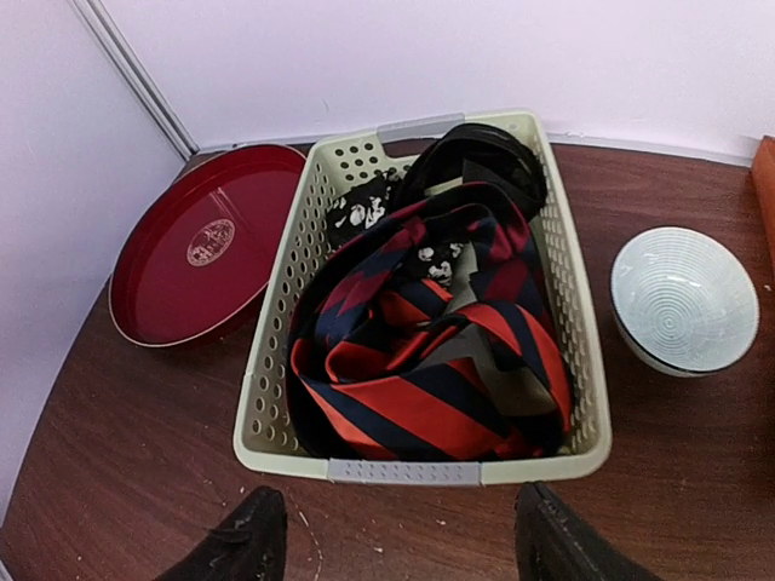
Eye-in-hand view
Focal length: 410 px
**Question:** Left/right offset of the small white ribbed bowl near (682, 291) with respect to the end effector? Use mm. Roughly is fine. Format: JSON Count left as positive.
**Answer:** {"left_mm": -212}

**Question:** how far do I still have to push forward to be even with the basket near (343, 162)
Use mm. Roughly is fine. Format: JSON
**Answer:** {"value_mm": 338}

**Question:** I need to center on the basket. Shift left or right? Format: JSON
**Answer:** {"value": "left"}

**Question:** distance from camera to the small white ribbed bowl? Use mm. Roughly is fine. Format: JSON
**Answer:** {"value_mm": 252}

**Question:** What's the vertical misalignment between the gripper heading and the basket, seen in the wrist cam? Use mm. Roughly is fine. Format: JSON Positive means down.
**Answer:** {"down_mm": -46}

